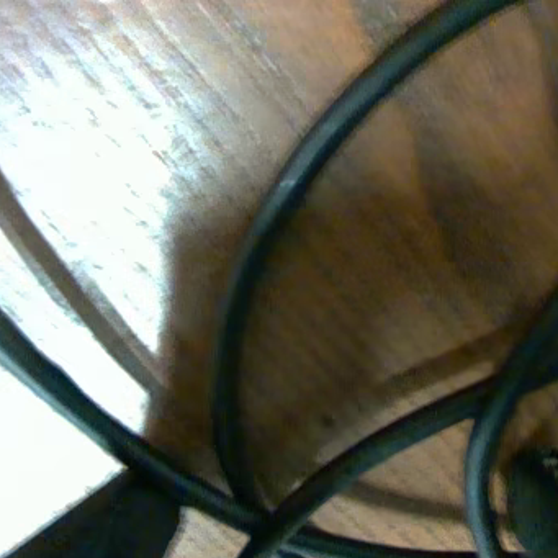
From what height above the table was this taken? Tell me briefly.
The camera is at 6.9 centimeters.
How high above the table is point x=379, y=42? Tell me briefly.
It's 0.0 centimeters up.
